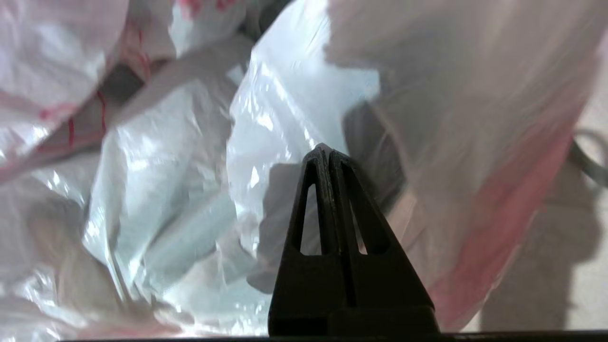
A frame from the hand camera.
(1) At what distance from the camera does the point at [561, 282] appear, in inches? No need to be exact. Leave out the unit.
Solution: 13
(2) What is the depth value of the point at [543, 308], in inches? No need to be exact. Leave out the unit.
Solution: 14
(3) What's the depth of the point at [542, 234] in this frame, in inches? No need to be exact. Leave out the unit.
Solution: 13
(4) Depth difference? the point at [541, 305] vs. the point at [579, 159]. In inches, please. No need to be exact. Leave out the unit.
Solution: 2
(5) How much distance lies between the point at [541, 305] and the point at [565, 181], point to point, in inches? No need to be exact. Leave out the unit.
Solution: 6
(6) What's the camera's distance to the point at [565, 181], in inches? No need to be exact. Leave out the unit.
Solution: 12
